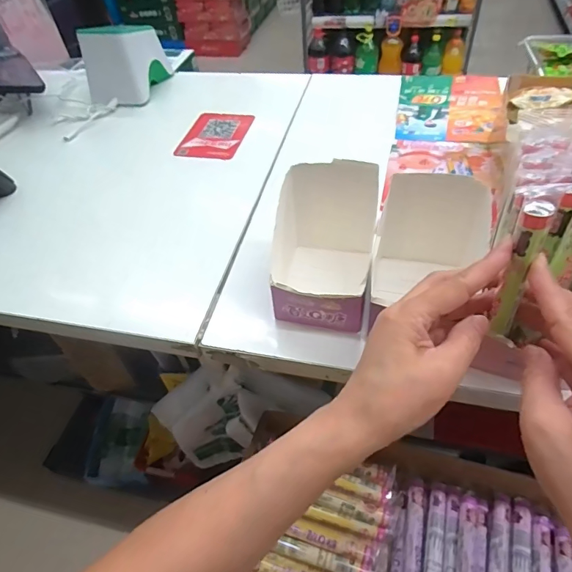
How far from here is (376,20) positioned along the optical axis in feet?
6.452

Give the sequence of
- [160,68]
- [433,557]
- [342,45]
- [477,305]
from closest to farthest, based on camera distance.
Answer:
[477,305], [433,557], [160,68], [342,45]

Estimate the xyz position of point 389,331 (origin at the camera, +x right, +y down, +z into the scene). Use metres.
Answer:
(0.065, 0.029, 0.268)

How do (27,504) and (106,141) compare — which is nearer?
(106,141)

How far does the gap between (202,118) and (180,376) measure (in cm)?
40.5

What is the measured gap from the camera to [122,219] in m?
0.577

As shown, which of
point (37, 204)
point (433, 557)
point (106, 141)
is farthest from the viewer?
point (106, 141)

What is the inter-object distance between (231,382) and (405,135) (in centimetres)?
40.8

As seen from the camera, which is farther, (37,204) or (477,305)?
(37,204)

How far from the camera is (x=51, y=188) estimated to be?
1.940 ft

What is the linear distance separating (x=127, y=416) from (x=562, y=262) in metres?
1.097

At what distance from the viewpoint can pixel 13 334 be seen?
790 mm

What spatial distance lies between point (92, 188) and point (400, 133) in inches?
17.15

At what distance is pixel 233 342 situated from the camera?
421 mm

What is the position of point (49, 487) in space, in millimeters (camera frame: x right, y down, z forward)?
(-622, 529, 1132)

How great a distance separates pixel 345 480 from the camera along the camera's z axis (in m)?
0.491

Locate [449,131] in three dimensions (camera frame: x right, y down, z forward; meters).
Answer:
(0.227, -0.213, 0.595)

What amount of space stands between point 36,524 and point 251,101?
116.6 centimetres

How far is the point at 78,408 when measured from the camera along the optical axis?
3.838 ft

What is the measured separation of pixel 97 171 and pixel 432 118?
0.487 metres

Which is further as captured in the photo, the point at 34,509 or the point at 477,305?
the point at 34,509

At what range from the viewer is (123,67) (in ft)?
2.272

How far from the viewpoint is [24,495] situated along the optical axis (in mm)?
1126
